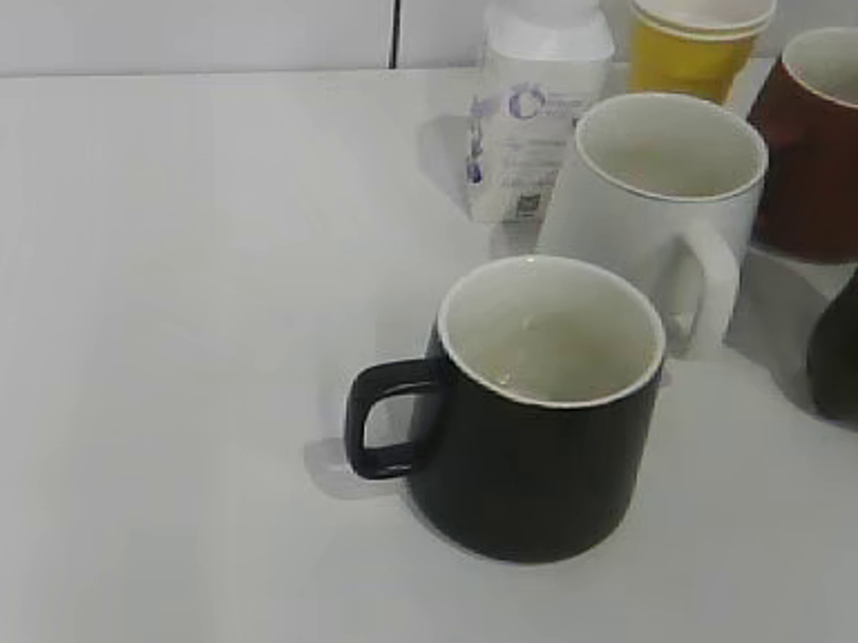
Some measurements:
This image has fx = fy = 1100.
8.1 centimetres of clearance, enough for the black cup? No.
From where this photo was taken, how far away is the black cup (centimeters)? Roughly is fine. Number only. 37
